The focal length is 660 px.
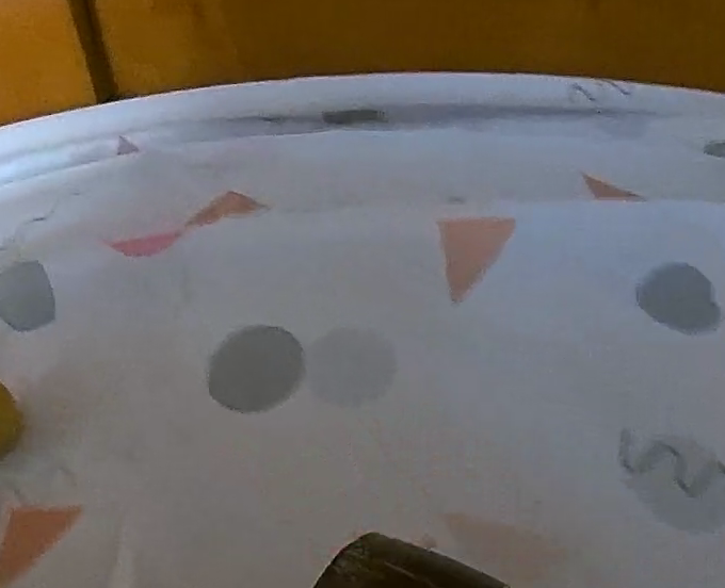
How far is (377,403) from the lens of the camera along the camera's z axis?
18.2cm

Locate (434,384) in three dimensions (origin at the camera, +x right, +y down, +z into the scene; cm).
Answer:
(2.0, 2.6, 18.5)

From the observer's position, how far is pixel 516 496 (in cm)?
15.4

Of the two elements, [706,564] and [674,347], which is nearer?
[706,564]

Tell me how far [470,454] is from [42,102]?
0.333 m

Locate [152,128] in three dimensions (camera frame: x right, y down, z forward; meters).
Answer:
(-0.112, -0.093, 0.336)

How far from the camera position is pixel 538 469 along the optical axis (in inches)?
6.30

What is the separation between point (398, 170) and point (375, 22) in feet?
0.321

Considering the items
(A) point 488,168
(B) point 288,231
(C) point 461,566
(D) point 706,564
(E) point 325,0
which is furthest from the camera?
(E) point 325,0

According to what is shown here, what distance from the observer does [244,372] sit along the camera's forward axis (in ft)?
0.642

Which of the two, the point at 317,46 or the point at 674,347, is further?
the point at 317,46

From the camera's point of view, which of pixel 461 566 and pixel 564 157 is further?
pixel 564 157

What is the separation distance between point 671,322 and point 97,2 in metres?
0.326

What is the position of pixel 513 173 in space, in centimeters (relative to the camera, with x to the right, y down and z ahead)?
(6.3, -5.4, 27.5)

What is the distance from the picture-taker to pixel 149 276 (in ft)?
0.706

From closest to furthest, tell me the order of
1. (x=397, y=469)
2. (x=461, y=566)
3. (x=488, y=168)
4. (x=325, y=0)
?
(x=461, y=566), (x=397, y=469), (x=488, y=168), (x=325, y=0)

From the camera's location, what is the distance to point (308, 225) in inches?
8.35

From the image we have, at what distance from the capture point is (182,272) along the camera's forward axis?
0.214m

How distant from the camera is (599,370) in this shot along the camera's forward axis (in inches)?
7.25

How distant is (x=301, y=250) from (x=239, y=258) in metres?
0.020

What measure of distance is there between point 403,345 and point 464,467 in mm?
47

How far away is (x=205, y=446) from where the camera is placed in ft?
0.576

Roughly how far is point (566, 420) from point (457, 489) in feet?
0.125
